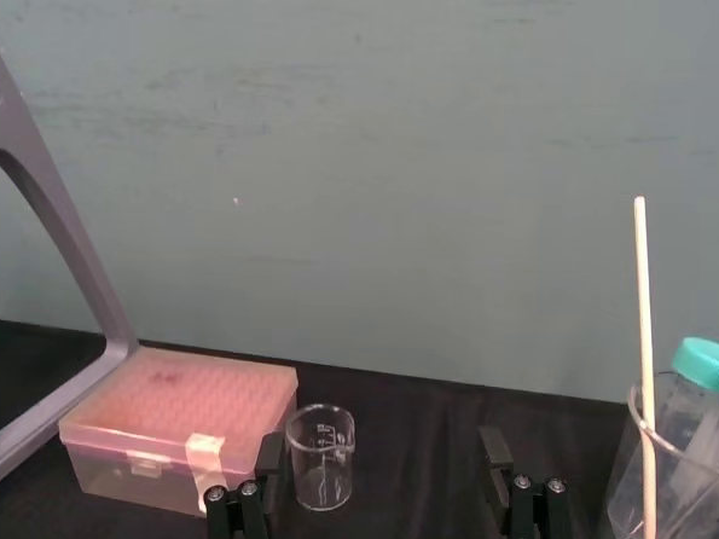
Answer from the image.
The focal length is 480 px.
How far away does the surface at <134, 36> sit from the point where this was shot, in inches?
That's 23.5 inches.
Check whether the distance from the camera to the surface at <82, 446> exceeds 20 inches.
No.
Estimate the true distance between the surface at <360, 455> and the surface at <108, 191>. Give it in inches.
Somewhere around 22.8 inches.
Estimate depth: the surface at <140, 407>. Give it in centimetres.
Around 27.3 centimetres.
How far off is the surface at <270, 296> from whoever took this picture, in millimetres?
Estimated at 710 millimetres.
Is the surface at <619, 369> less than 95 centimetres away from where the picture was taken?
Yes.
